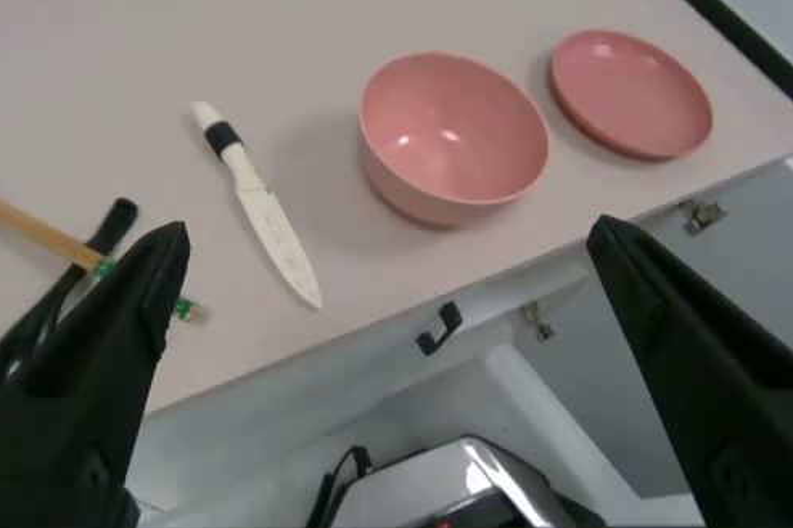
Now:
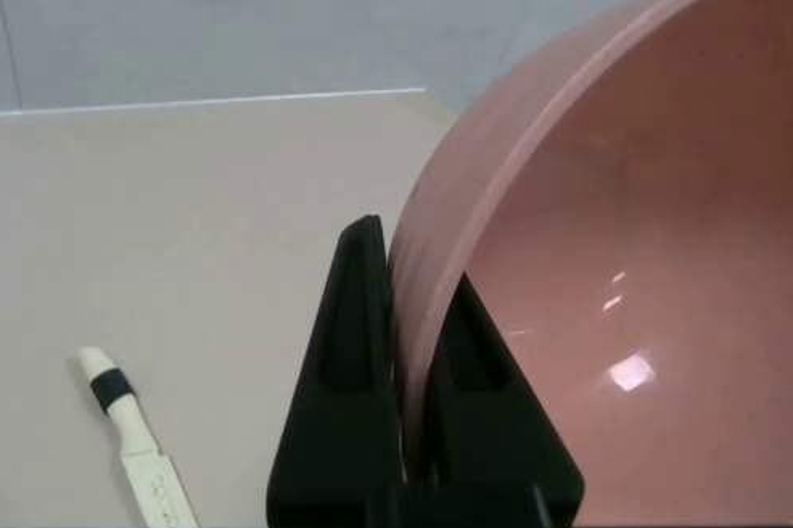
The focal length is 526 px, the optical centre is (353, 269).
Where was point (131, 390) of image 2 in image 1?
[238, 139]
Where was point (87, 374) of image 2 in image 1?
[200, 124]
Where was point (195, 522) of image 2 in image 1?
[299, 243]
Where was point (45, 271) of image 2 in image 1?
[150, 36]
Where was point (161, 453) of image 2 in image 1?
[268, 191]
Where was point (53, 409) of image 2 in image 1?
[175, 152]
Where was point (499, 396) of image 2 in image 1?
on the gripper
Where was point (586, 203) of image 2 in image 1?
out of view
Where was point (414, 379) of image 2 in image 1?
moved
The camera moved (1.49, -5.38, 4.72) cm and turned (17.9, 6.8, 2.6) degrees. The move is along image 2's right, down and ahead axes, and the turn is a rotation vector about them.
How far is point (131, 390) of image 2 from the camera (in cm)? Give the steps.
Same point in image 1: (238, 139)
Lens distortion: small
With the camera's turn undone = (238, 139) rotated by (-17.9, -6.8, -2.6) degrees = (172, 311)
Shift in y = 311 − 390 = -79 px
Pixels from centre = 311 − 269 = 42 px
Depth = (focal length × move down − pixels from centre × move ahead) ÷ shift = (526 × (-5.38) − 42 × 4.72) ÷ (-79) = (-2829.88 − 198.24) ÷ (-79) = -3028.12 ÷ (-79) = 38.3 cm
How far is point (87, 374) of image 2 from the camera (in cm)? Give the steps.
Same point in image 1: (200, 124)
Lens distortion: small
With the camera's turn undone = (200, 124) rotated by (-17.9, -6.8, -2.6) degrees = (133, 298)
Shift in y = 298 − 374 = -76 px
Pixels from centre = 298 − 269 = 29 px
Depth = (focal length × move down − pixels from centre × move ahead) ÷ shift = (526 × (-5.38) − 29 × 4.72) ÷ (-76) = (-2829.88 − 136.88) ÷ (-76) = -2966.76 ÷ (-76) = 39.0 cm
